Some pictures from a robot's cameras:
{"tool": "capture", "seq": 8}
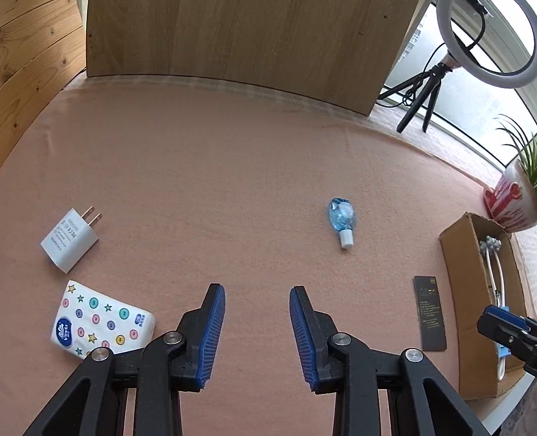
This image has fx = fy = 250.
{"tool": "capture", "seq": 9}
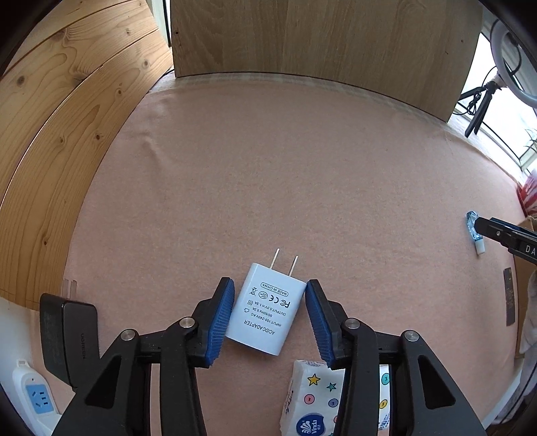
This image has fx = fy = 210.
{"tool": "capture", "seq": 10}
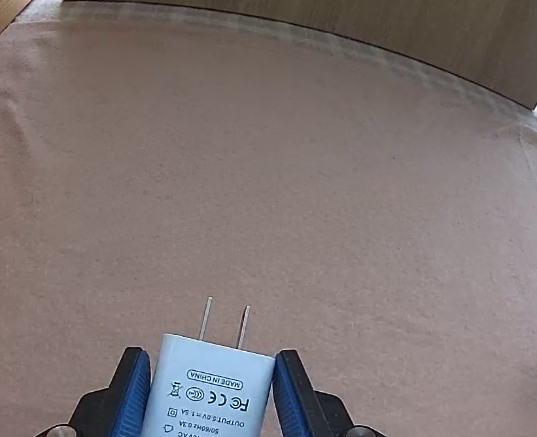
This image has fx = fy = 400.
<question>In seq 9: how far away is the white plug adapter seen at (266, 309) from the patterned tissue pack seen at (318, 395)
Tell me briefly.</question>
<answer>Close to 6.0 centimeters.</answer>
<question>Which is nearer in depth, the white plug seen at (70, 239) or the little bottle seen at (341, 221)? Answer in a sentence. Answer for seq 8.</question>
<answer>The white plug sits closer.</answer>
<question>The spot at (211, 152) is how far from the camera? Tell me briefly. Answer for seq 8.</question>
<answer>27.0 centimeters from the camera.</answer>
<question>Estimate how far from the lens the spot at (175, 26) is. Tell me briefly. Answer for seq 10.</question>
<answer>Close to 31.5 centimeters.</answer>
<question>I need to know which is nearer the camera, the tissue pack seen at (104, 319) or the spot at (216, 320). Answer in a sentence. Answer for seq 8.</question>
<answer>The spot at (216, 320) is closest.</answer>
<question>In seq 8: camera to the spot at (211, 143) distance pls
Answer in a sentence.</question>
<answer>It's roughly 27.9 centimeters from the lens.</answer>
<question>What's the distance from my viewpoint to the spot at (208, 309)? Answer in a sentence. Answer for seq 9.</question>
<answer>I'd estimate 8.8 centimeters.</answer>
